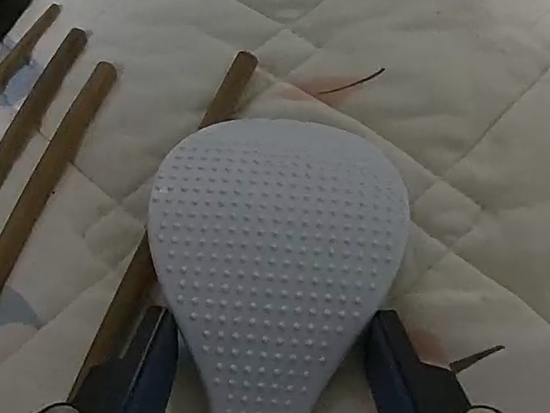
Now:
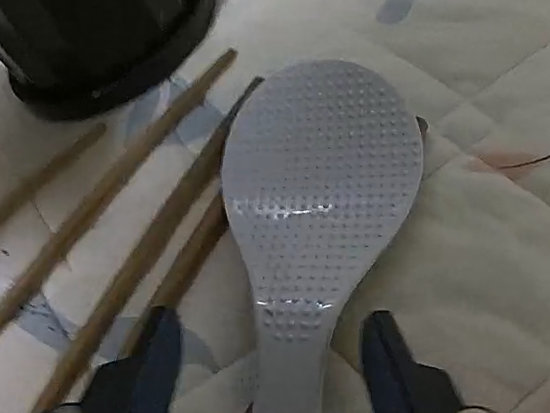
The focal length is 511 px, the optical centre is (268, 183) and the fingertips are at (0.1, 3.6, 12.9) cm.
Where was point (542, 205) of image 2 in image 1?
[366, 130]
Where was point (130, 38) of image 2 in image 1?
out of view
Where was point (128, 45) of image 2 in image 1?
out of view
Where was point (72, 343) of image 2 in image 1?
out of view
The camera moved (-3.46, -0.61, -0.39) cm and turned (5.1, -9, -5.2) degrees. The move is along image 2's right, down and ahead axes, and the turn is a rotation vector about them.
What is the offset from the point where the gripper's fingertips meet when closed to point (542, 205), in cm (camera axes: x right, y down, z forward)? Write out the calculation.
Same point in image 1: (366, 130)
Lens distortion: too large to triangulate
Estimated depth ≈ 14.3 cm
Right of the camera ≈ 8.5 cm
Down from the camera ≈ 0.7 cm
From the fingertips = (right, down, depth) − fingertips = (8.5, 0.7, 14.3) − (0.1, 3.6, 12.9) = (8.4, -2.9, 1.4) cm
Between the fingers? no
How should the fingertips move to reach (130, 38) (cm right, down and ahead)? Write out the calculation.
Same point in image 1: out of view, so can't triangulate
Estimated depth ≈ 20.0 cm
Right of the camera ≈ -5.7 cm
Down from the camera ≈ -6.0 cm
From the fingertips = (right, down, depth) − fingertips = (-5.7, -6.0, 20.0) − (0.1, 3.6, 12.9) = (-5.8, -9.6, 7.1) cm
Between the fingers? no
